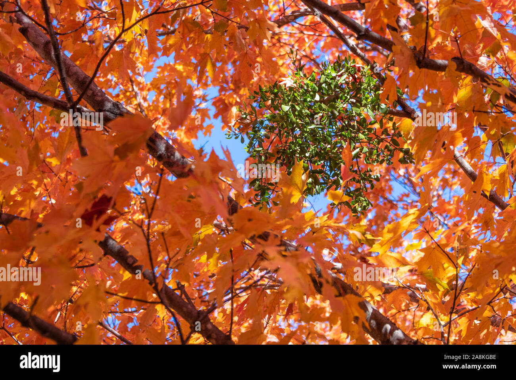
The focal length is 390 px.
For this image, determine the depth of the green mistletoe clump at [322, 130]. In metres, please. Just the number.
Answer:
1.007
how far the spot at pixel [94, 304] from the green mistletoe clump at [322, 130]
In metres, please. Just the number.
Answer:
0.665
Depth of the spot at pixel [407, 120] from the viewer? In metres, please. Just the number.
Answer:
1.160
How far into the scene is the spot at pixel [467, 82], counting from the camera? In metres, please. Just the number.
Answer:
0.987
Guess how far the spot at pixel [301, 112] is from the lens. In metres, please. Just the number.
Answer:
0.988
